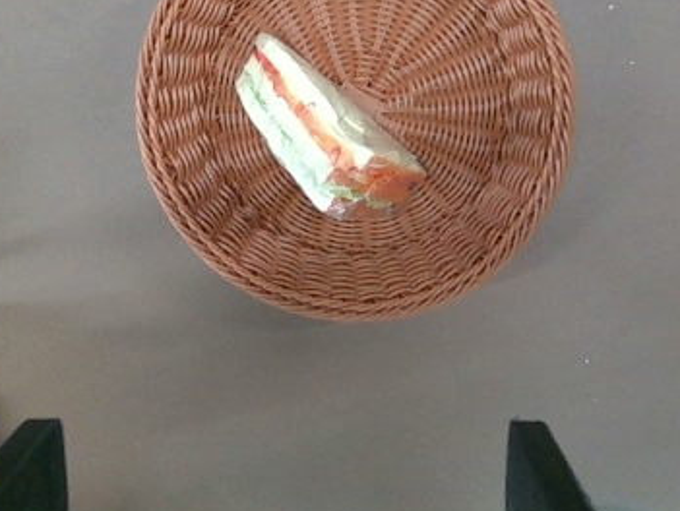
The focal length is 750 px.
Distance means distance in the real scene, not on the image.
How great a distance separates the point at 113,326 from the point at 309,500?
224mm

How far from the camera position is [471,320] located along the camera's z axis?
0.603 meters

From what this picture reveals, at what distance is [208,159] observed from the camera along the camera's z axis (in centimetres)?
54.8

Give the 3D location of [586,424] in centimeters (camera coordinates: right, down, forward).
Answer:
(20.3, 13.8, 62.9)

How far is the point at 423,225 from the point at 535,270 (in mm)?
100

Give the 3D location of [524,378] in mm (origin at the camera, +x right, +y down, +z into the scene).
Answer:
(149, 99, 618)

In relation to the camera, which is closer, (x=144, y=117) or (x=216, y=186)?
(x=144, y=117)

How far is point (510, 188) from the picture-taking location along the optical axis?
1.741ft

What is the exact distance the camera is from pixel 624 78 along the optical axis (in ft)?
1.760

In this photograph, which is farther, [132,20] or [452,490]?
[452,490]

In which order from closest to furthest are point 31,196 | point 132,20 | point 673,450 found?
point 132,20, point 31,196, point 673,450

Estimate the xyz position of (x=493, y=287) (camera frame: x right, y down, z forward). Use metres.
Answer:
(0.120, 0.024, 0.593)

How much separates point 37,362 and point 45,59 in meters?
0.250

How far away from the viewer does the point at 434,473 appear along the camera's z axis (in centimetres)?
64.9

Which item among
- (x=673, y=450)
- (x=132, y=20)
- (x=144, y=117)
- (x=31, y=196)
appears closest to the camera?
(x=144, y=117)

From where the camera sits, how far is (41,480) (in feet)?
0.466

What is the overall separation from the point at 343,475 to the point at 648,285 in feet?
0.967

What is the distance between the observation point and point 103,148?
569mm

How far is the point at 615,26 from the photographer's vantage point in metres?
0.524

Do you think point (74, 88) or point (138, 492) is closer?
point (74, 88)

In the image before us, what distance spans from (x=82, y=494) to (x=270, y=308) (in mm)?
243

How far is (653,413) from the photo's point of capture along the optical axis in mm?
623

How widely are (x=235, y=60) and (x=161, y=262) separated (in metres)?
0.172
